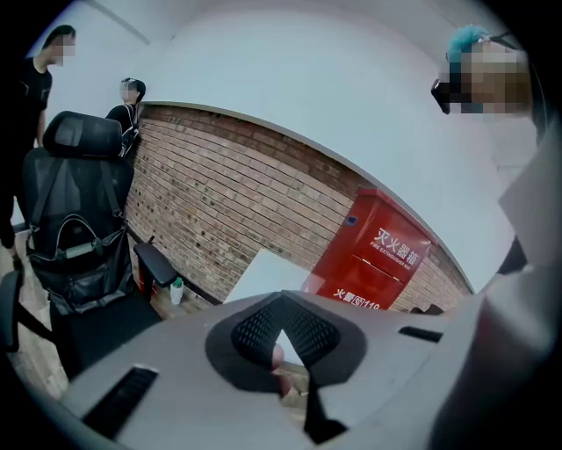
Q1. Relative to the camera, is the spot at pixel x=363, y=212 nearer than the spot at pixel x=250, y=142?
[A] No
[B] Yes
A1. B

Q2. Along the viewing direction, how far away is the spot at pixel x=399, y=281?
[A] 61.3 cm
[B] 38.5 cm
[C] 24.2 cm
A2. B

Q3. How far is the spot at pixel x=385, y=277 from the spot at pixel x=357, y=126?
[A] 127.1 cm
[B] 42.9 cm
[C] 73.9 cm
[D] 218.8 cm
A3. C

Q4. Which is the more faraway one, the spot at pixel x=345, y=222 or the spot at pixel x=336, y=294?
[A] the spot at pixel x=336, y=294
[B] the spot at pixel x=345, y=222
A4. B

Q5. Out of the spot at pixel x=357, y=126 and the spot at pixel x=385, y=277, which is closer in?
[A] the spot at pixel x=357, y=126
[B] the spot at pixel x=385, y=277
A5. B

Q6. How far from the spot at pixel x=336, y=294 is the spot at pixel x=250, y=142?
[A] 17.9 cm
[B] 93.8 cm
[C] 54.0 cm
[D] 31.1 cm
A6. B

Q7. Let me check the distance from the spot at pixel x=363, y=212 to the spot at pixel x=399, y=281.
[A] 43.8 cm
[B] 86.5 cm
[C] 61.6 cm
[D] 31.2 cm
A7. D

